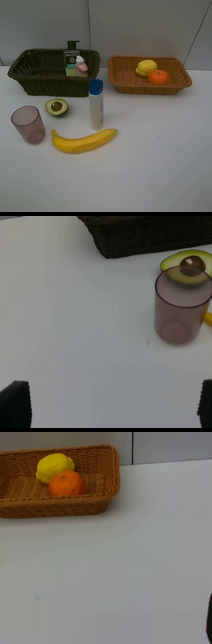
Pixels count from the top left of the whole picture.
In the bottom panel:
Which way is the tan basket at column 6, row 505 from the fingertips, left or right, and how far?
left by 17.2cm
In the direction the gripper is pointing, how far off is the tan basket at column 6, row 505?
39.9cm
